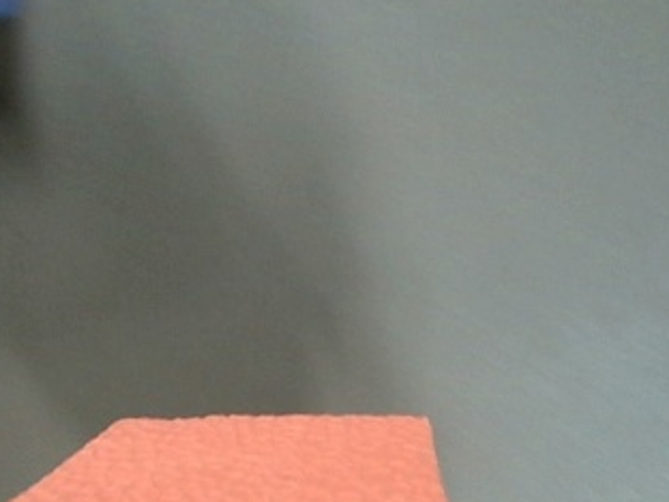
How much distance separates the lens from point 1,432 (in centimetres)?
24.0

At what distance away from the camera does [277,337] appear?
232 millimetres

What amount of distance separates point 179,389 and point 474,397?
0.273ft

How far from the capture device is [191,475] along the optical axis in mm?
118

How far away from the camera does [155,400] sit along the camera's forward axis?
9.27 inches

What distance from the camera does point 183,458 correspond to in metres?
0.127

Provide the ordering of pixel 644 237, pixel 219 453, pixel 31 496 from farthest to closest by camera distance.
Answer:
pixel 644 237
pixel 219 453
pixel 31 496

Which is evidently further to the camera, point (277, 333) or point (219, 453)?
point (277, 333)

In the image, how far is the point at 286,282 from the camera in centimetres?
23.2

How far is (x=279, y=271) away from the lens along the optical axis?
233 mm

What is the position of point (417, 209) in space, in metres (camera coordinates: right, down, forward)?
(0.023, -0.011, 0.229)

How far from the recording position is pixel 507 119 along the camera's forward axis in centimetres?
22.7

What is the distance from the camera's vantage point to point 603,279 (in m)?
0.224

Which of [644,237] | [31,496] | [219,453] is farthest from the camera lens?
[644,237]

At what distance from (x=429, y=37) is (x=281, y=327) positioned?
0.293 ft

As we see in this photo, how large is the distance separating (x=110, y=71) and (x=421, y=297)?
0.109 m

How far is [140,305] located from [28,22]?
8.8cm

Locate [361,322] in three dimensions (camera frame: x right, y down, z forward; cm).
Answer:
(0.7, 2.0, 23.0)

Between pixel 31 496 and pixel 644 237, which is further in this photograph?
pixel 644 237

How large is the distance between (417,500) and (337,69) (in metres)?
0.151

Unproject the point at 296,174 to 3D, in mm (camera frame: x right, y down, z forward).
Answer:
(-11, -21, 233)

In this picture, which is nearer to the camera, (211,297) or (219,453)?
(219,453)

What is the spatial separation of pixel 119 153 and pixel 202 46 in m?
0.038
